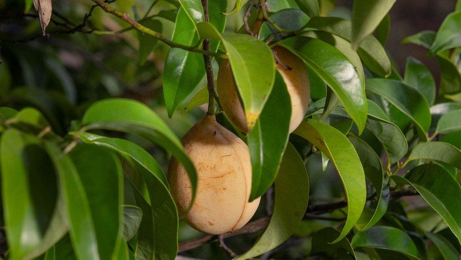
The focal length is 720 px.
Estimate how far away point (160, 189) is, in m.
0.43
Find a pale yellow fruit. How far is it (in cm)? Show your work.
Pixel: (214, 179)
Edges: (207, 116), (220, 233)
Size in pixels = sqrt((220 - 207)^2 + (233 - 116)^2) = 118 px
Actual size: about 7.4 cm
Distance = focal length * actual size / size in pixels = 720 * 7.4 / 118 = 45.2 cm
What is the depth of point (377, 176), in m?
0.51
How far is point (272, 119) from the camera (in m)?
0.40
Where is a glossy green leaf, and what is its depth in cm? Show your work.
Pixel: (269, 138)
Edges: (256, 197), (282, 78)
Size in pixels = sqrt((282 - 256)^2 + (197 - 78)^2) = 122 px
Actual size: about 6.7 cm
Distance = focal length * actual size / size in pixels = 720 * 6.7 / 122 = 39.5 cm
